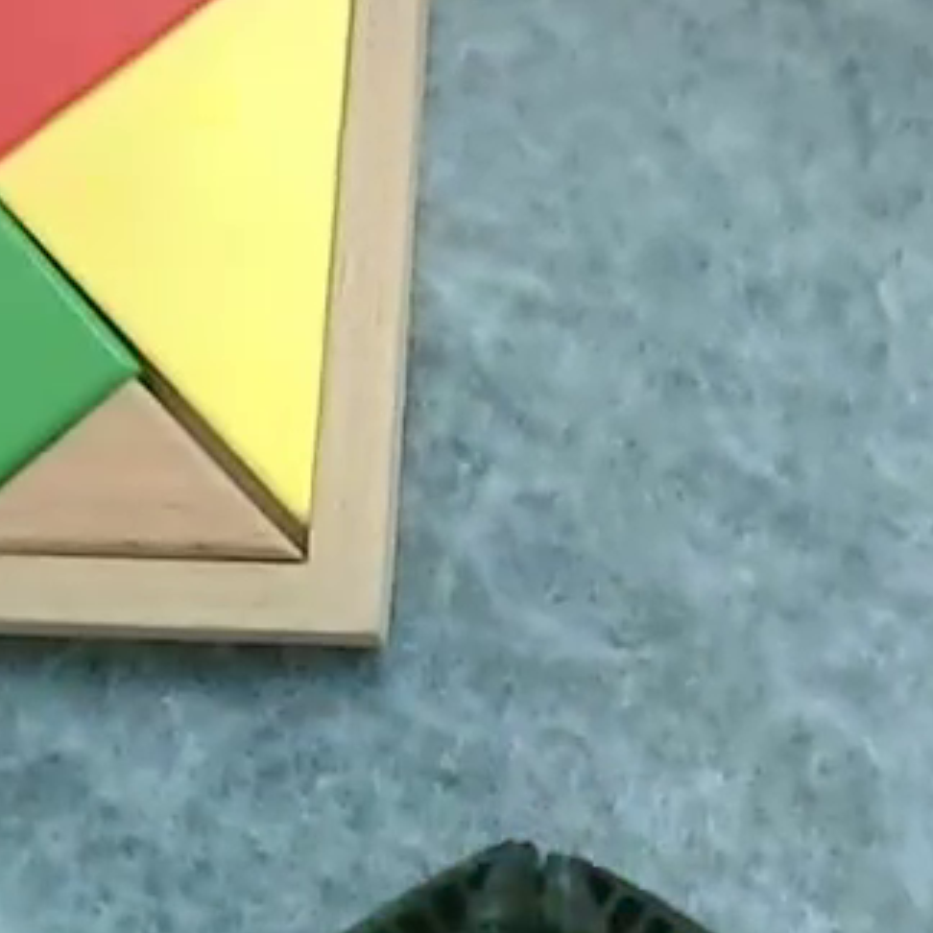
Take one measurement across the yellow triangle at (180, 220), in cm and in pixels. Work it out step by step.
True size ≈ 4.4 cm
Edges: (10, 207), (332, 233)
Size in the image = √((332 - 10)² + (233 - 207)²) = 323 px
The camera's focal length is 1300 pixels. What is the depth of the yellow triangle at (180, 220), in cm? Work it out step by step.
Depth = focal length · true size / size in the image = 1300 · 4.4 / 323 = 17.7 cm
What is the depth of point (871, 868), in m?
0.182
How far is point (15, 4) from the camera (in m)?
0.185
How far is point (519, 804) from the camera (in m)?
0.181
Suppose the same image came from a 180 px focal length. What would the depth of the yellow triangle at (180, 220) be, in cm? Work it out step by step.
Depth = focal length · true size / size in the image = 180 · 4.4 / 323 = 2.5 cm
